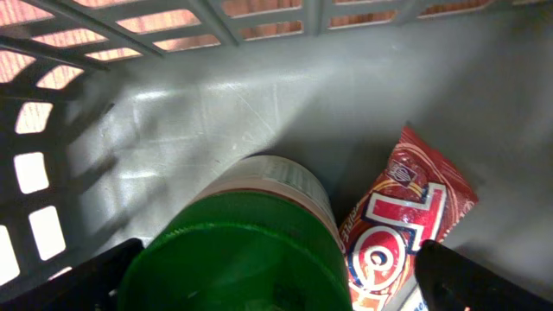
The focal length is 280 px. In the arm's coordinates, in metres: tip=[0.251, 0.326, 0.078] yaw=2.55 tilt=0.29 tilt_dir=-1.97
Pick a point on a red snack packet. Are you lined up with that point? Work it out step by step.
Red snack packet: at (402, 216)
Going straight down, the gripper lands at: (275, 255)
Error right in the image ~ 0.054 m
Error up in the image ~ 0.002 m
Image right, in the arm's axes = (cos(yaw), sin(yaw)) = (cos(2.55), sin(2.55)) = (-0.830, 0.558)
Image up, in the arm's axes = (-sin(yaw), cos(yaw)) = (-0.558, -0.830)
Move = error right * image right + error up * image up = 0.054 * (-0.830, 0.558) + 0.002 * (-0.558, -0.830) = (-0.046, 0.028) m
Goal = tip + move = (0.251, 0.326) + (-0.046, 0.028) = (0.205, 0.354) m
Distance to move = sqrt((-0.046)**2 + 0.028**2) = 0.054 m
Lined up (within 0.02 m)? 0.054 >= 0.02, so no
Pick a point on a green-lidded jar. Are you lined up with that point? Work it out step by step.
Green-lidded jar: at (242, 259)
Going straight down, the gripper lands at: (275, 255)
Error right in the image ~ -0.007 m
Error up in the image ~ 0.012 m
Image right, in the arm's axes = (cos(yaw), sin(yaw)) = (cos(2.55), sin(2.55)) = (-0.830, 0.558)
Image up, in the arm's axes = (-sin(yaw), cos(yaw)) = (-0.558, -0.830)
Move = error right * image right + error up * image up = -0.007 * (-0.830, 0.558) + 0.012 * (-0.558, -0.830) = (-0.001, -0.014) m
Goal = tip + move = (0.251, 0.326) + (-0.001, -0.014) = (0.250, 0.312) m
Distance to move = sqrt((-0.001)**2 + (-0.014)**2) = 0.014 m
Lined up (within 0.02 m)? 0.014 < 0.02, so yes
